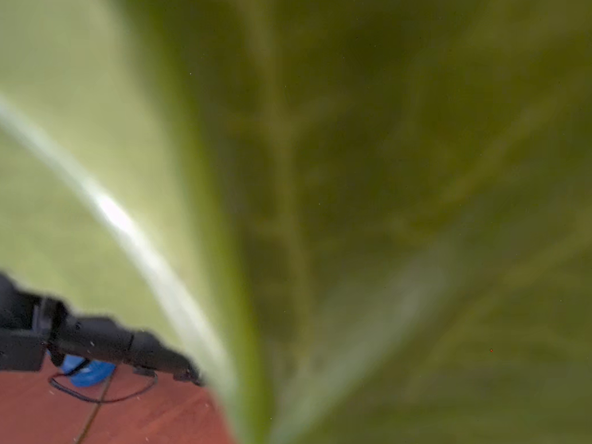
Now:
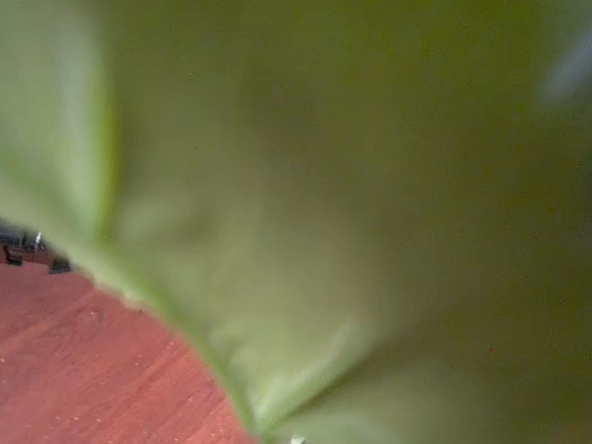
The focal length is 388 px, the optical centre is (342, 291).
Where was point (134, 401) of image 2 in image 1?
out of view
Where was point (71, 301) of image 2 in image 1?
[192, 394]
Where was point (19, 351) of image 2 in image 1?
[157, 433]
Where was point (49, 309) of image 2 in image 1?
[177, 400]
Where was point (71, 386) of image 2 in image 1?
out of view
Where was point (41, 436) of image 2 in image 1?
out of view
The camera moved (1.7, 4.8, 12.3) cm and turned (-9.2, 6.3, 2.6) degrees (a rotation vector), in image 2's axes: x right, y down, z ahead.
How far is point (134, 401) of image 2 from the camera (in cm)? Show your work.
Match in image 1: out of view, so can't triangulate
Estimated depth: about 33.3 cm
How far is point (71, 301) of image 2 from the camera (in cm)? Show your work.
Match in image 1: (192, 394)
Lens distortion: small, but non-square pixels can throw off triangulation
Estimated depth: about 38.6 cm
